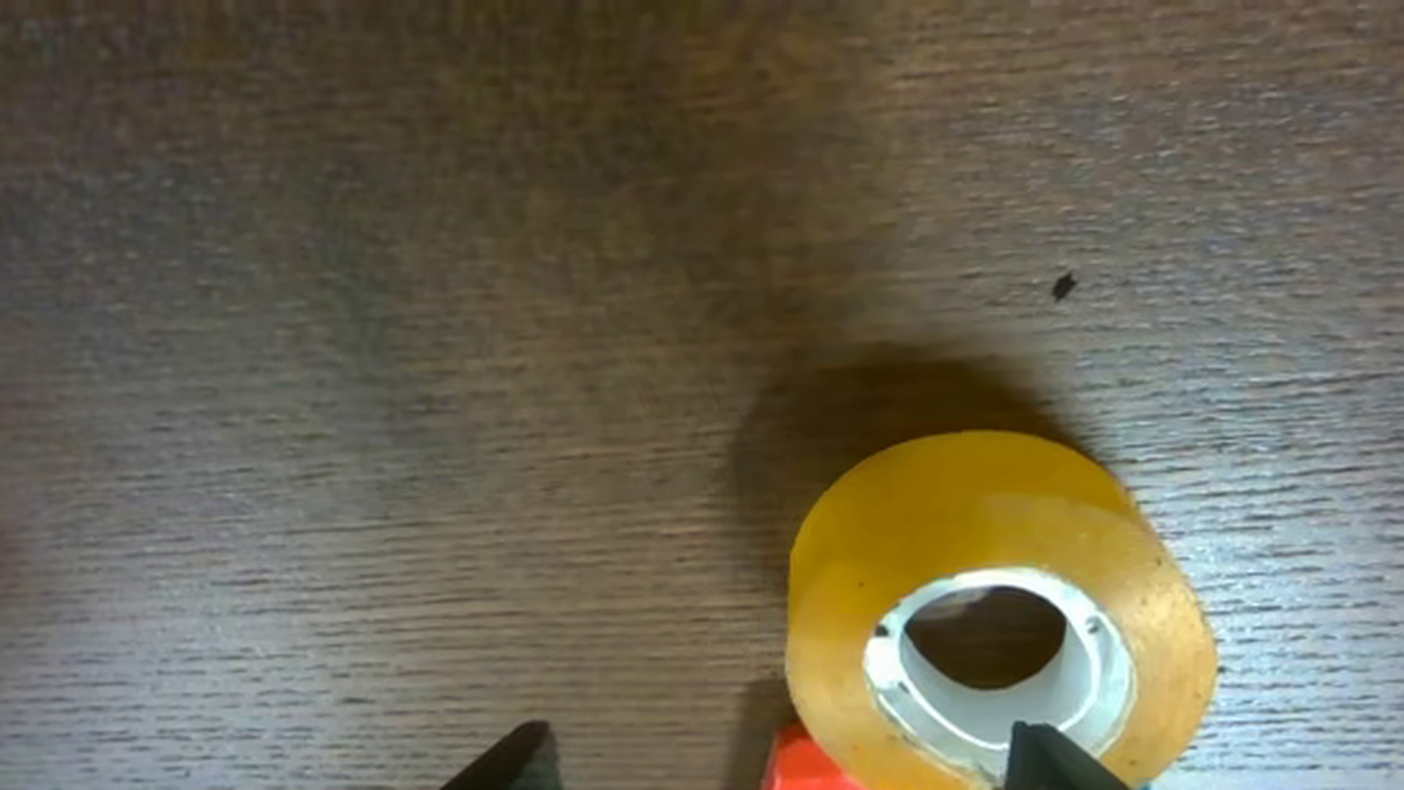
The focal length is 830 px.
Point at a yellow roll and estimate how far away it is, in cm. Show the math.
Pixel: (978, 510)
Endpoints: (790, 689), (1174, 563)
Size in the image = √((1174 − 790)² + (689 − 563)²) = 404 px
Real size ≈ 5.1 cm
Distance from the camera = focal length × real size ÷ size in the image = 830 × 5.1 ÷ 404 = 10.5 cm
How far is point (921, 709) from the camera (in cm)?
11.4
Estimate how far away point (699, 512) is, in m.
0.119
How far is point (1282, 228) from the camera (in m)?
0.100
